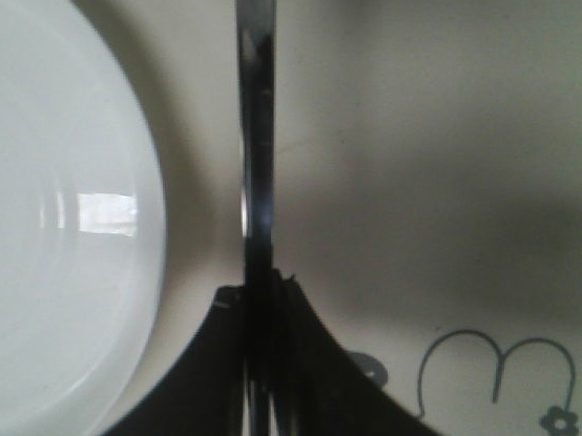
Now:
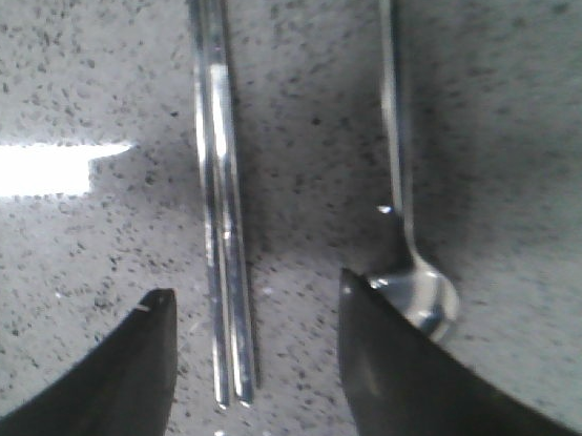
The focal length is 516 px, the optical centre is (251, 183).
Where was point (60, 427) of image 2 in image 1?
on the gripper
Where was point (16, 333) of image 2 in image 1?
out of view
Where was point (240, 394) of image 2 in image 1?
out of view
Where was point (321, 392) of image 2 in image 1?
out of view
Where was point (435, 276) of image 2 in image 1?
out of view
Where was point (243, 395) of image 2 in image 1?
out of view
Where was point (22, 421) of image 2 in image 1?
on the gripper
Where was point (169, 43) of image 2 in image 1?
out of view
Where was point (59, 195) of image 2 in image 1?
out of view
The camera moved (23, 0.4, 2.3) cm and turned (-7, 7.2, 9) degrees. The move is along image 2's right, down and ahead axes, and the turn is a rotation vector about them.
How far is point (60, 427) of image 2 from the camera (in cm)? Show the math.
Same point in image 1: it moves with the camera, so can't triangulate
Depth ≈ 6.6 cm
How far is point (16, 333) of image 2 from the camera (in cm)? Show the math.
Same point in image 1: out of view, so can't triangulate
Depth ≈ 17.3 cm
